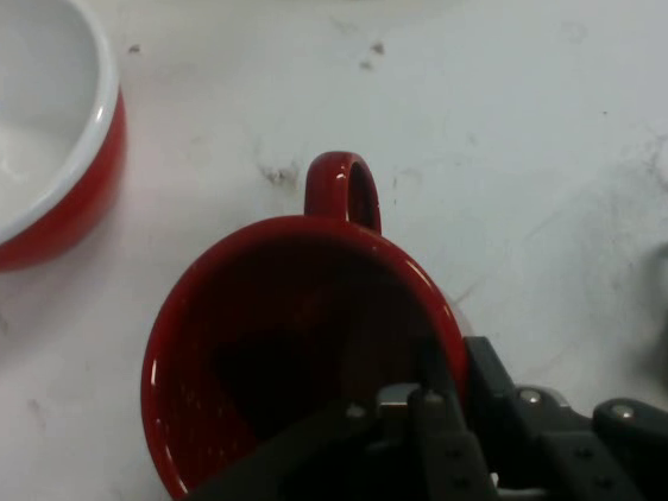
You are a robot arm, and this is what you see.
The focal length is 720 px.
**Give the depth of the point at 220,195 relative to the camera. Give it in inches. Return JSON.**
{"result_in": 13.8}

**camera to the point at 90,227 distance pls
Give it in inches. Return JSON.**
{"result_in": 13.4}

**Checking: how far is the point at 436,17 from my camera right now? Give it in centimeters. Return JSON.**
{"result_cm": 37.3}

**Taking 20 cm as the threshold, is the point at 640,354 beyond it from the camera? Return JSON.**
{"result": true}

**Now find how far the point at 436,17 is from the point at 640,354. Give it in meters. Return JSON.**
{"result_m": 0.195}

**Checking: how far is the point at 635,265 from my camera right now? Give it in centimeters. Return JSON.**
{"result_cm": 30.6}

